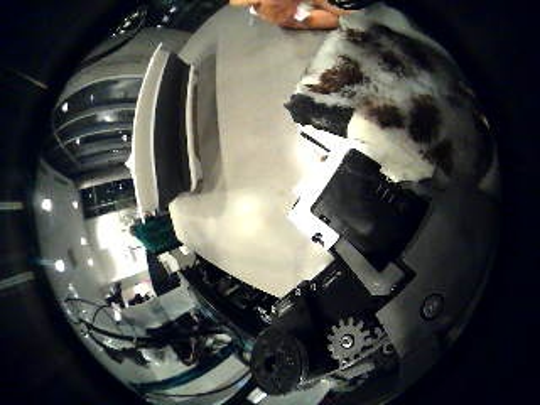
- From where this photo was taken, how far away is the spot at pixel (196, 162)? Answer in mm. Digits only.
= 225
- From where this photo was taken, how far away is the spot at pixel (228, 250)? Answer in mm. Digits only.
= 228
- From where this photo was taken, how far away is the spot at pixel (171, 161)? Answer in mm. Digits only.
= 163
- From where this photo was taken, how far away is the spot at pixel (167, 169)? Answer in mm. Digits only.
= 158
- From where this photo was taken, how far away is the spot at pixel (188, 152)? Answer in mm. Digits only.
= 193
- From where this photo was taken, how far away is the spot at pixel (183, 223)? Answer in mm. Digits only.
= 379
